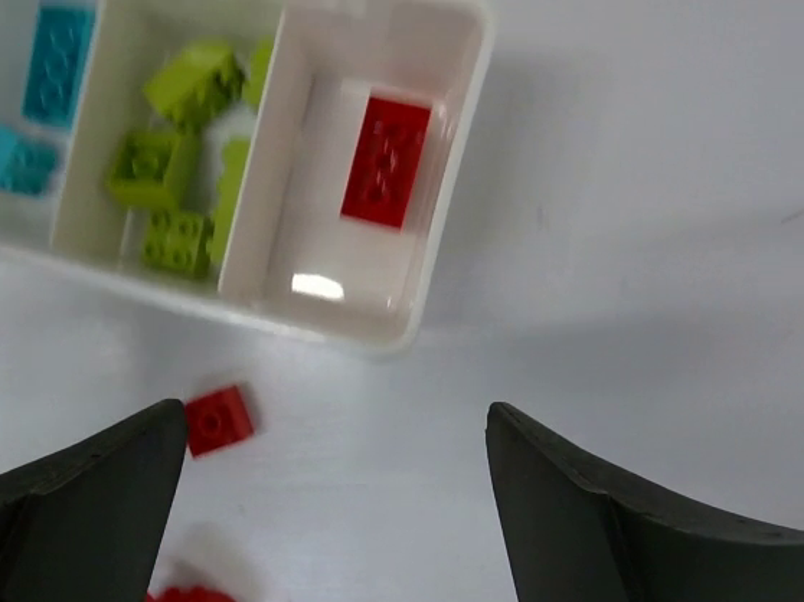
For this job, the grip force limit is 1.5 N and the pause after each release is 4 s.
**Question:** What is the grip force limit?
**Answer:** The grip force limit is 1.5 N.

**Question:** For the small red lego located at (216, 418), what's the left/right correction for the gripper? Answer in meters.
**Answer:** left 0.070

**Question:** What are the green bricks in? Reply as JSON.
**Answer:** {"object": "green bricks", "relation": "in", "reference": "white tray"}

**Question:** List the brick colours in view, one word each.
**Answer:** Red, green, blue

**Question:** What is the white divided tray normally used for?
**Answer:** Sorting and holding small items

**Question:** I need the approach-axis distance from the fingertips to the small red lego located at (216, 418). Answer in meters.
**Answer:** 0.084

